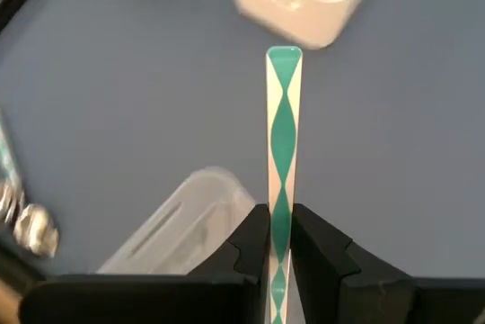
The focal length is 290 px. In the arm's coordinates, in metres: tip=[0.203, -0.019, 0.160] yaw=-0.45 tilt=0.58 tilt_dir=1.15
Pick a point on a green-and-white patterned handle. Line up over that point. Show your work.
Green-and-white patterned handle: at (285, 117)
Going straight down, the gripper lands at: (265, 225)
Error right in the image ≈ 0.000 m
Error up in the image ≈ 0.025 m
Image right, in the arm's axes = (cos(yaw), sin(yaw)) = (cos(-0.45), sin(-0.45)) = (0.900, -0.435)
Image up, in the arm's axes = (-sin(yaw), cos(yaw)) = (0.435, 0.900)
Move = error right × image right + error up × image up = 0.000 × (0.900, -0.435) + 0.025 × (0.435, 0.900) = (0.011, 0.023) m
Goal = tip + move = (0.203, -0.019) + (0.011, 0.023) = (0.214, 0.004) m
Distance to move = √(0.011² + 0.023²) = 0.025 m
Lined up already (within 0.02 m)? 0.025 ≥ 0.02, so no
